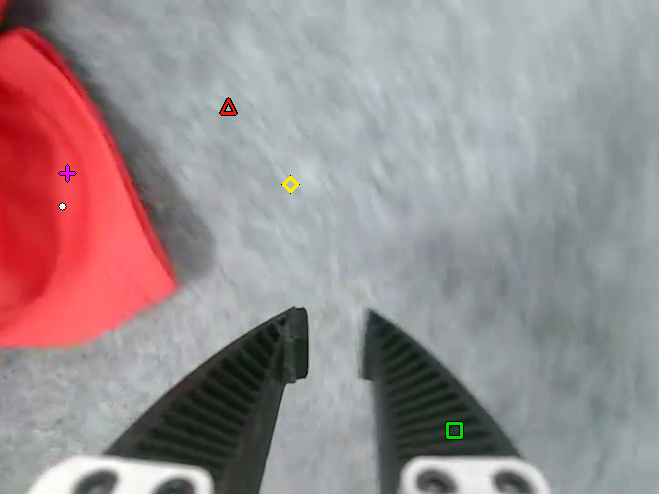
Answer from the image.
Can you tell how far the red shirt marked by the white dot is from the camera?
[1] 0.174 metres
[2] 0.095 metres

[1]

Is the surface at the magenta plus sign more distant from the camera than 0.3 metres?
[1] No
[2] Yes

[1]

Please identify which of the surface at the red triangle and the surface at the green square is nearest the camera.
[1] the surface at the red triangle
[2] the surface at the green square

[2]

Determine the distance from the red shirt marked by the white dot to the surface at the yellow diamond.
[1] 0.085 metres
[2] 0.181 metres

[1]

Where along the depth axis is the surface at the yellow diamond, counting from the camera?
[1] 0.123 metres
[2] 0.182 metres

[2]

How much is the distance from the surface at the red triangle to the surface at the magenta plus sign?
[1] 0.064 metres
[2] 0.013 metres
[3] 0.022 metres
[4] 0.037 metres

[1]

